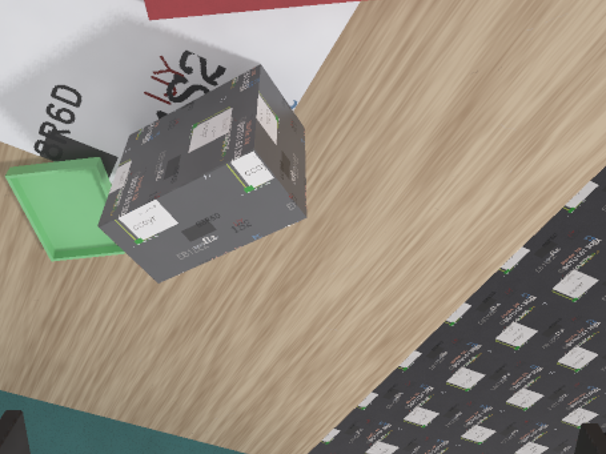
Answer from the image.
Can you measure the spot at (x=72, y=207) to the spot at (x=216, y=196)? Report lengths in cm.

17

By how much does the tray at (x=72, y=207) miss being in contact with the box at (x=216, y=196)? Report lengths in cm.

3

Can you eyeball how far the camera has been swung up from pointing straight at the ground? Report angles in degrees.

42

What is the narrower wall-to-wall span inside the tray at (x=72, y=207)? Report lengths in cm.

6

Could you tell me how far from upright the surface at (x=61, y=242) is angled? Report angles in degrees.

89

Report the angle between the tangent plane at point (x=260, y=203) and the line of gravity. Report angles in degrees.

90

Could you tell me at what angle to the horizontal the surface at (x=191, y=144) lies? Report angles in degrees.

90

